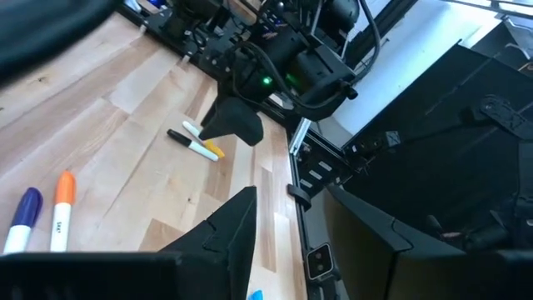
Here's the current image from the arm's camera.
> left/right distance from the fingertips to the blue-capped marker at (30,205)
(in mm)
Around 208 mm to the left.
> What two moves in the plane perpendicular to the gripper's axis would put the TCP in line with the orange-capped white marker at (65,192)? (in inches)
Shift 7.8 in to the left and 2.5 in down.
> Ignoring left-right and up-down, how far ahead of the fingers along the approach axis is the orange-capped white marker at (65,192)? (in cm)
Estimated 12.3 cm.
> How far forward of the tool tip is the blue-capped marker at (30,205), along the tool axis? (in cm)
It's 9.6 cm.
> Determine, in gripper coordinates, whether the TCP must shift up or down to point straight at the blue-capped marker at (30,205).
To aim directly at the blue-capped marker at (30,205), the end effector must shift, in its own frame, down.
